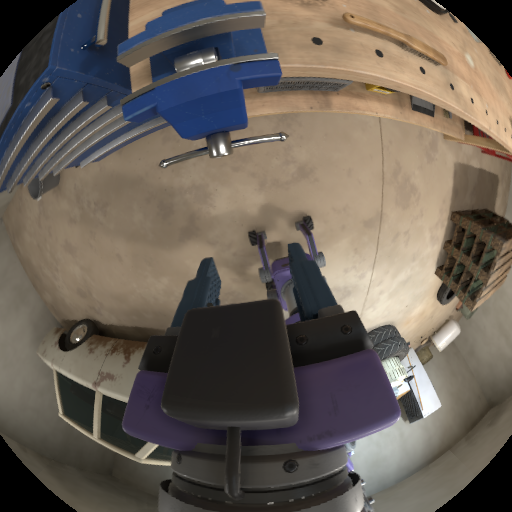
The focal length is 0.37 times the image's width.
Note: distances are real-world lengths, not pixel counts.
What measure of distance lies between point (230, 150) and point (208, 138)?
30 mm

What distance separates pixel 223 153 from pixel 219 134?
0.023 metres

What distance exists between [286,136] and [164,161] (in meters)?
0.151

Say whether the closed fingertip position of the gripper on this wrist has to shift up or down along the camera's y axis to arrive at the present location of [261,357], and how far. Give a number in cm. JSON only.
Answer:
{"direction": "down", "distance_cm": 1.6}

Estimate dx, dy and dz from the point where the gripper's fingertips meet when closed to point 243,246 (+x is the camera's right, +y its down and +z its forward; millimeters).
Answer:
(-84, -73, 1146)

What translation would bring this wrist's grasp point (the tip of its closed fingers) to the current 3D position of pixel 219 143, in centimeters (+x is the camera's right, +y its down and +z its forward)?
(-3.8, -13.2, 2.3)

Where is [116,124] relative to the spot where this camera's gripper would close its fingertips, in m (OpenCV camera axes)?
(-0.489, -0.471, 0.258)

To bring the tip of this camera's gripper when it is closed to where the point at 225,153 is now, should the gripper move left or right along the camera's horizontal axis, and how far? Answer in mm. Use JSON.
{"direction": "left", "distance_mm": 31}

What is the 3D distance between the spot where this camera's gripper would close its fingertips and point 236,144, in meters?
0.141

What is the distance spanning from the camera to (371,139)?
3.016ft

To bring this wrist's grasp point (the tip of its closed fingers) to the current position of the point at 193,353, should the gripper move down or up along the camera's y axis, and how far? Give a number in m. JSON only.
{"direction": "down", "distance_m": 0.018}

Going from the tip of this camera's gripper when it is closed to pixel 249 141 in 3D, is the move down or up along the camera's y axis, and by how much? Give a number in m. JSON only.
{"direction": "up", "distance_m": 0.139}

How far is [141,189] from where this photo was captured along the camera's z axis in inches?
41.55

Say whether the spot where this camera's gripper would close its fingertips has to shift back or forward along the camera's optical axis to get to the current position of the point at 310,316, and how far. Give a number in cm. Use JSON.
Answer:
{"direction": "back", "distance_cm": 7.2}

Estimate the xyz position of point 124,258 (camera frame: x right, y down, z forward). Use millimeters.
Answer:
(-1110, 21, 1319)

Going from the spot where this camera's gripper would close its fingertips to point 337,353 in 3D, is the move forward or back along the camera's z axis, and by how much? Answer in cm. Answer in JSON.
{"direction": "back", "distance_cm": 10.3}

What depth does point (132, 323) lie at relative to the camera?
1.750 metres

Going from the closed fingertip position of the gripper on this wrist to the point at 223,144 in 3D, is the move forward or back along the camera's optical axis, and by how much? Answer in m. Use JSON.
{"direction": "forward", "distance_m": 0.025}

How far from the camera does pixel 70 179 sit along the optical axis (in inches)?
36.21

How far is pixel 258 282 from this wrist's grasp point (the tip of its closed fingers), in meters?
1.325
